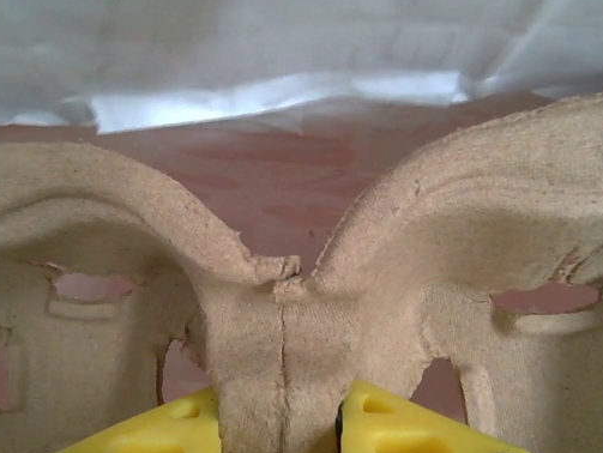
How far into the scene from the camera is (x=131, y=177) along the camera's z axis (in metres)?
0.075

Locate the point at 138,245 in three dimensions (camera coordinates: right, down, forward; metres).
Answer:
(-0.034, 0.004, 0.096)

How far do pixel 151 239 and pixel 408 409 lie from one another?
55 mm

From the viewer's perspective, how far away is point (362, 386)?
0.086 meters

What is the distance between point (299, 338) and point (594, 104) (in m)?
0.062

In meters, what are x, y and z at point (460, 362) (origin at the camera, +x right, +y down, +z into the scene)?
(0.038, 0.033, 0.114)

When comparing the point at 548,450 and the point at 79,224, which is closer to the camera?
the point at 79,224

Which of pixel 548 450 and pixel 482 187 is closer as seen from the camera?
pixel 482 187

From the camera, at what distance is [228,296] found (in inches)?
3.03

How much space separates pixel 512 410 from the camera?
0.375 feet

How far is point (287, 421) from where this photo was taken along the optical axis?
0.072 meters

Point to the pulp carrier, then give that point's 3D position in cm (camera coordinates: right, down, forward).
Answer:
[468,224], at (3.0, 0.0, 8.7)

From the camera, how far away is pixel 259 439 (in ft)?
0.234

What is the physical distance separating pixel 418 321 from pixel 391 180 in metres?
0.046

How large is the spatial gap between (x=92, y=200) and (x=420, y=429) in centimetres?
6.5

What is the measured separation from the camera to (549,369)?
4.56 inches

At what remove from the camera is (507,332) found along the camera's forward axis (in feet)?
0.378
